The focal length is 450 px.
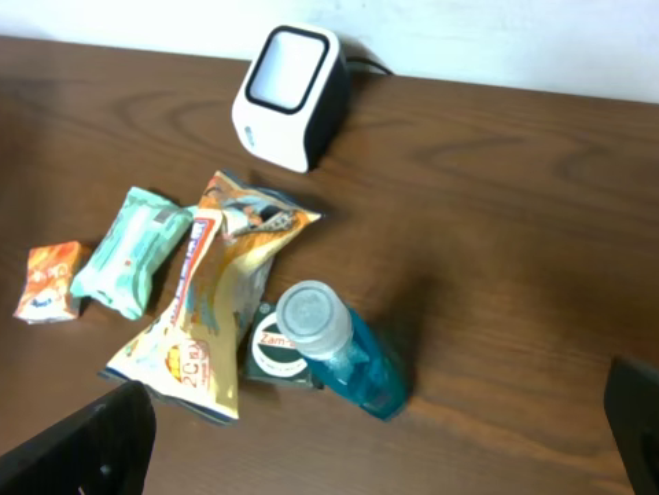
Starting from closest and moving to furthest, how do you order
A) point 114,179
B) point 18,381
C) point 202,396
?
point 202,396, point 18,381, point 114,179

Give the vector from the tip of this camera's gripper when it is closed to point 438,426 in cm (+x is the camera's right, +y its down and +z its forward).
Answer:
(7.5, 10.1, 23.5)

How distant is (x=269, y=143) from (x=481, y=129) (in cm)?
21.3

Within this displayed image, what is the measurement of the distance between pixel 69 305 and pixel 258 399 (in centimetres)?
20.7

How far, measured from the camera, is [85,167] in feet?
1.79

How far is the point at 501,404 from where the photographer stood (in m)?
0.33

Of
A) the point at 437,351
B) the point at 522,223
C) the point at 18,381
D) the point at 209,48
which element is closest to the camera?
the point at 437,351

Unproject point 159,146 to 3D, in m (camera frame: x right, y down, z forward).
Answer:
(-0.195, -0.117, 0.532)

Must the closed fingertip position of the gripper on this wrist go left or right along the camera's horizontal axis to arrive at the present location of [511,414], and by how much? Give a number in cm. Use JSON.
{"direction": "right", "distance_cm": 12.8}

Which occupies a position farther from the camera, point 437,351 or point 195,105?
point 195,105

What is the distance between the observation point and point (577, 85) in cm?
42.2

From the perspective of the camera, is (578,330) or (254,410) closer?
(578,330)

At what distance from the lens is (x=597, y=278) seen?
34.8 cm

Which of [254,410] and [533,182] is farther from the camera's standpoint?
[533,182]

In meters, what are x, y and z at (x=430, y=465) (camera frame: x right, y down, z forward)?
(0.074, 0.159, 0.320)

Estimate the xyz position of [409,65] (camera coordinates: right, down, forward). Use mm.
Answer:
(88, -199, 479)

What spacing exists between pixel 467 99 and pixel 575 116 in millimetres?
108

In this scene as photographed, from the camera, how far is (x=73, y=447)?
0.237 ft

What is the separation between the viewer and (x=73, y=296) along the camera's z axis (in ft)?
1.45

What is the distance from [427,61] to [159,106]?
12.91 inches

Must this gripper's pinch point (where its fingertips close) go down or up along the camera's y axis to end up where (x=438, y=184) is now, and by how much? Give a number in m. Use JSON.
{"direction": "up", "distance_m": 0.095}

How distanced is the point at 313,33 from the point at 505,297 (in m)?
0.30

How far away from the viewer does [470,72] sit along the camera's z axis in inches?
18.03

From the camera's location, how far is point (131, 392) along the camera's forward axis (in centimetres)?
8.9

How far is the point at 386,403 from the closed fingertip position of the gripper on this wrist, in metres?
0.23

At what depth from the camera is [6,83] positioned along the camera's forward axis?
65.9 cm

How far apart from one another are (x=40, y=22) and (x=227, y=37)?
0.31 m
